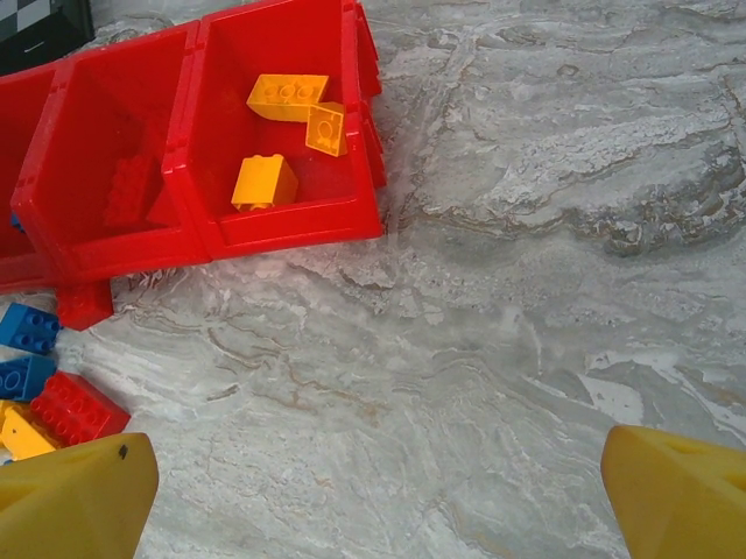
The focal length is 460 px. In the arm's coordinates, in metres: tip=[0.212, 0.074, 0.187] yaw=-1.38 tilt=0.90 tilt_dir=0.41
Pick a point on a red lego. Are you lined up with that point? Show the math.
Red lego: pixel (76, 412)
Spot straight below the gripper: (463, 473)
Offset right in the picture ≈ -0.250 m
Offset up in the picture ≈ 0.041 m
Picture right, in the arm's axes = (cos(yaw), sin(yaw)) = (cos(-1.38), sin(-1.38)) = (0.190, -0.982)
Picture up, in the arm's axes = (-sin(yaw), cos(yaw)) = (0.982, 0.190)
Move = offset right × picture right + offset up × picture up = -0.250 × (0.190, -0.982) + 0.041 × (0.982, 0.190) = (-0.007, 0.253) m
Goal = tip + move = (0.212, 0.074) + (-0.007, 0.253) = (0.205, 0.327) m
Length of the move = √((-0.007)² + 0.253²) = 0.253 m
Lined up (within 0.02 m)? 0.253 ≥ 0.02, so no
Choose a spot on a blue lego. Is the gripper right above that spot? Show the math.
Blue lego: pixel (29, 328)
Spot straight below the gripper: (463, 473)
Offset right in the picture ≈ -0.310 m
Offset up in the picture ≈ 0.106 m
Picture right, in the arm's axes = (cos(yaw), sin(yaw)) = (cos(-1.38), sin(-1.38)) = (0.190, -0.982)
Picture up, in the arm's axes = (-sin(yaw), cos(yaw)) = (0.982, 0.190)
Move = offset right × picture right + offset up × picture up = -0.310 × (0.190, -0.982) + 0.106 × (0.982, 0.190) = (0.045, 0.325) m
Goal = tip + move = (0.212, 0.074) + (0.045, 0.325) = (0.257, 0.399) m
Length of the move = √(0.045² + 0.325²) = 0.328 m
Lined up (within 0.02 m)? 0.328 ≥ 0.02, so no
